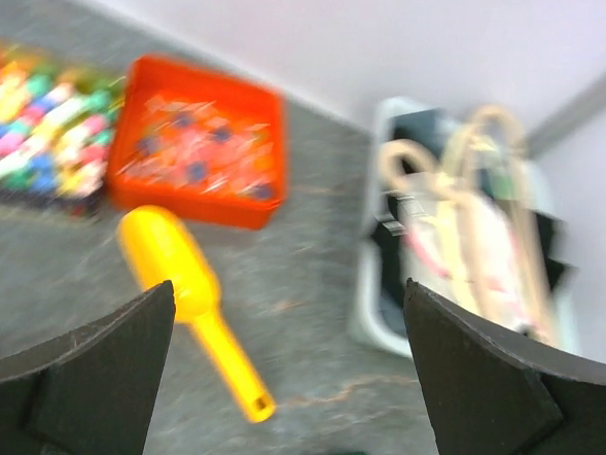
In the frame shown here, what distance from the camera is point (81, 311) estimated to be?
365 millimetres

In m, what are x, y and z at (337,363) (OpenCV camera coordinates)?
(0.038, 0.150, 0.440)

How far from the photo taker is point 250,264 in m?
0.458

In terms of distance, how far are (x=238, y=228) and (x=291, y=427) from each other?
0.730 feet

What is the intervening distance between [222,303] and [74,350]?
344mm

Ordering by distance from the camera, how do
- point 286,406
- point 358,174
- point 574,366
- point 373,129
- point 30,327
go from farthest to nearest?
point 373,129
point 358,174
point 286,406
point 30,327
point 574,366

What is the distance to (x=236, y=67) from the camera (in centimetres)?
60.8

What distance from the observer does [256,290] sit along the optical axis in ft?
1.460

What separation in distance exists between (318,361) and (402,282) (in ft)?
0.410

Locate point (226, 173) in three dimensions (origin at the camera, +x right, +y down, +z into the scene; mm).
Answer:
(-94, -66, 494)

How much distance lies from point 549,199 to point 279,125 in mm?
387

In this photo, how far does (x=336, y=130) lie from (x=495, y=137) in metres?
0.232

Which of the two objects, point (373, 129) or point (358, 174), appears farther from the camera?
point (373, 129)

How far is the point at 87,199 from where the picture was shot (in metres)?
0.369

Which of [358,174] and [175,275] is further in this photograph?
[358,174]

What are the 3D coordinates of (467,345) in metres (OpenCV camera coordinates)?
(0.040, 0.028, 0.097)

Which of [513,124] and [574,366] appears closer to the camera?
[574,366]

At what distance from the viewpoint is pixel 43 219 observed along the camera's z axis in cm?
39.0

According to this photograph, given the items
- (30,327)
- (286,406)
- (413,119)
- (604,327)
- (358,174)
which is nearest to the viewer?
(30,327)

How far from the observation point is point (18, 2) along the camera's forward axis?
19.97 inches

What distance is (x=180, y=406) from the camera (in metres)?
0.360

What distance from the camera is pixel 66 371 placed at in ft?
0.252

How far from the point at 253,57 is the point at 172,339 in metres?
0.420
